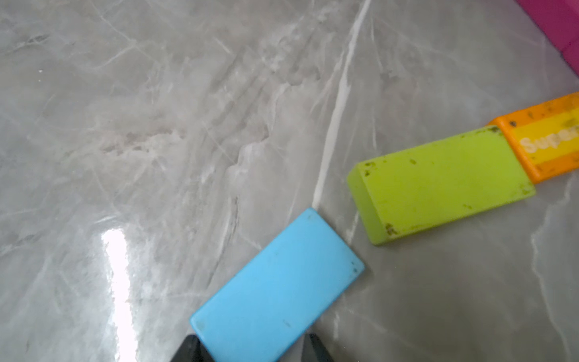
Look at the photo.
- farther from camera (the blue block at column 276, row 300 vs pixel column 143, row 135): pixel column 143, row 135
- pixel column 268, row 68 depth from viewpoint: 0.142 m
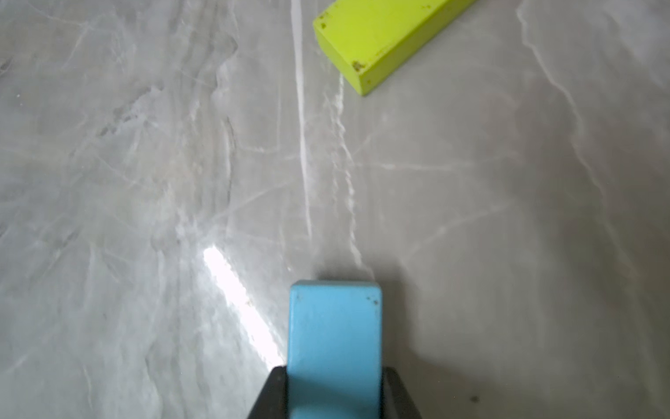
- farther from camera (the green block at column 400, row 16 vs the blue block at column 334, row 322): the green block
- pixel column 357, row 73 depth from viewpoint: 0.107 m
